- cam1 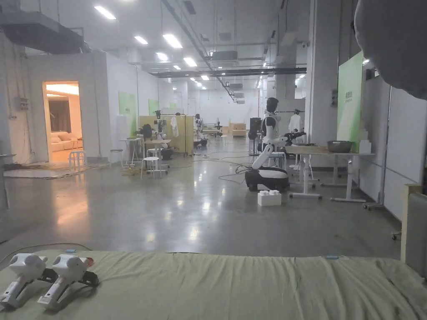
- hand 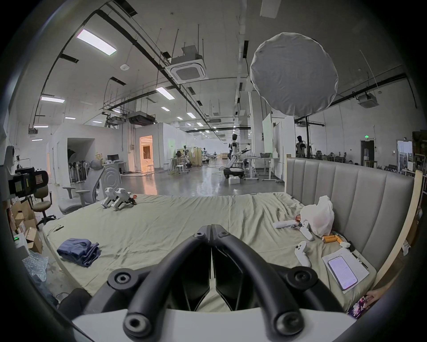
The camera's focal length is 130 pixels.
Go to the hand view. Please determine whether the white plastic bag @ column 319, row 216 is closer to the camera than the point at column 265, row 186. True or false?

true

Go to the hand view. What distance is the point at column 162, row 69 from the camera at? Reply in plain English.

274.5 centimeters from the camera.

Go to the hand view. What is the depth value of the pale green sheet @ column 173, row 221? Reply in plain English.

About 73.3 centimeters from the camera.

